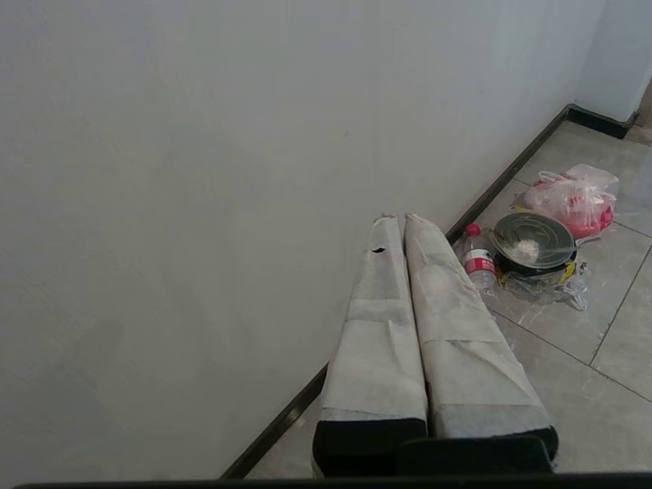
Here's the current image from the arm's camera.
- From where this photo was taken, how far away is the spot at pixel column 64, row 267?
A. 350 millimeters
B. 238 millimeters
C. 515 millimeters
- A
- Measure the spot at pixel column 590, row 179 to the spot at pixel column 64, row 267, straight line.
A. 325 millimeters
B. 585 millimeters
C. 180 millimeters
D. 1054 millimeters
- D
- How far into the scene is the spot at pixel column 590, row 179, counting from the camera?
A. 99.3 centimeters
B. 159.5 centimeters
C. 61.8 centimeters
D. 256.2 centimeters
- A
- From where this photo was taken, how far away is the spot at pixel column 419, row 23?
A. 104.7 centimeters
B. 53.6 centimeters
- B
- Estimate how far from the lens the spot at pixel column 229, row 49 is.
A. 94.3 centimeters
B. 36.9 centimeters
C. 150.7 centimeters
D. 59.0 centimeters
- B
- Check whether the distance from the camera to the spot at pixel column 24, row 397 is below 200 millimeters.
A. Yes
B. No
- B
